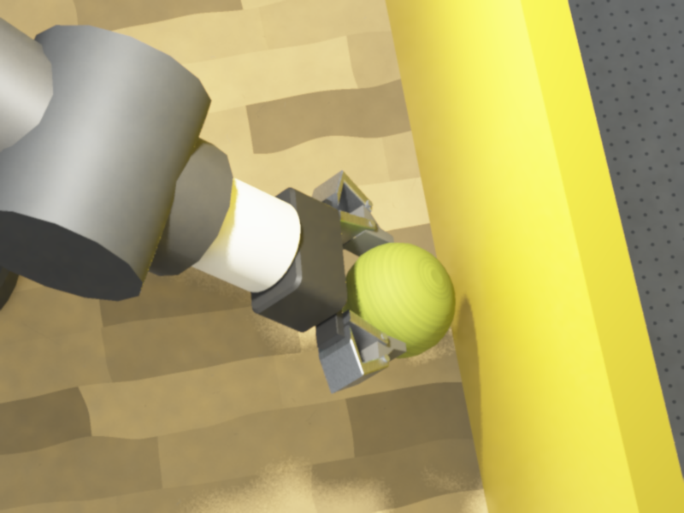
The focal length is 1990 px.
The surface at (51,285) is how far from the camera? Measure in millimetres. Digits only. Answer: 1102
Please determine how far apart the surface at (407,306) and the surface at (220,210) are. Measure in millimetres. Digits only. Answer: 153
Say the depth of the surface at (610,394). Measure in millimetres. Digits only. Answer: 797
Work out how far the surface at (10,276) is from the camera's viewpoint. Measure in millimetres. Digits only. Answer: 1395
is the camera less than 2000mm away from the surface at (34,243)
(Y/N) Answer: Y
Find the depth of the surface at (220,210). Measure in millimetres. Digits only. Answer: 1088
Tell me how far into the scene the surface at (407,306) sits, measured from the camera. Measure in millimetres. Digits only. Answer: 1184
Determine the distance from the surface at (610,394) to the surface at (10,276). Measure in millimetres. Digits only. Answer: 689
